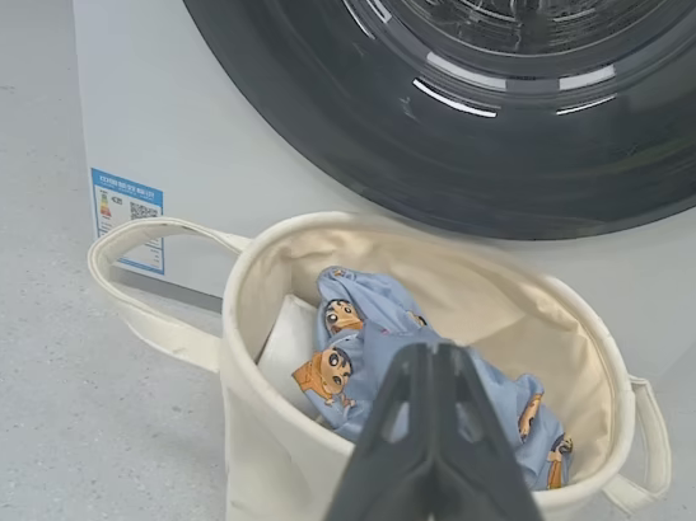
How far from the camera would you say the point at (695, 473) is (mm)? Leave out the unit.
664
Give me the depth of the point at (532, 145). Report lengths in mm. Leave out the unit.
465
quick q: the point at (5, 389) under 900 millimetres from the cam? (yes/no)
yes
